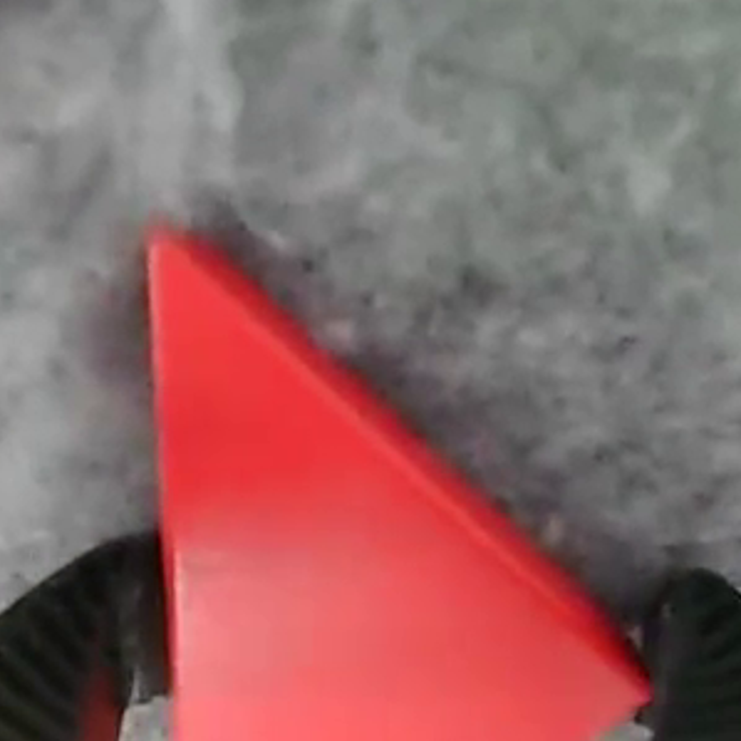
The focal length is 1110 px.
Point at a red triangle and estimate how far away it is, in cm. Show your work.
Pixel: (385, 662)
Endpoints: (171, 608), (575, 588)
Size in the image = sqrt((575 - 171)^2 + (608 - 588)^2) = 404 px
Physical size: about 4.0 cm
Distance = focal length * physical size / size in the image = 1110 * 4.0 / 404 = 11.0 cm
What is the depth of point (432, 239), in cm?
10.1
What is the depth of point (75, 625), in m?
0.10
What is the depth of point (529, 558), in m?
0.11
